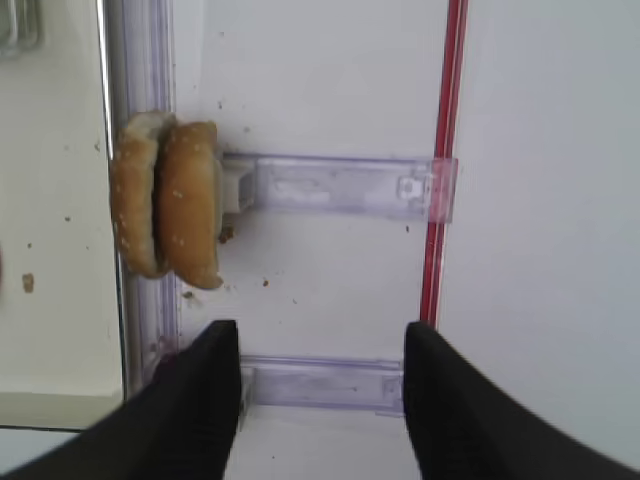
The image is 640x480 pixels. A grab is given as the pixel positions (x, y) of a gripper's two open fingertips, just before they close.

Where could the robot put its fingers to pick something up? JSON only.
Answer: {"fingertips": [[110, 198], [249, 199]]}

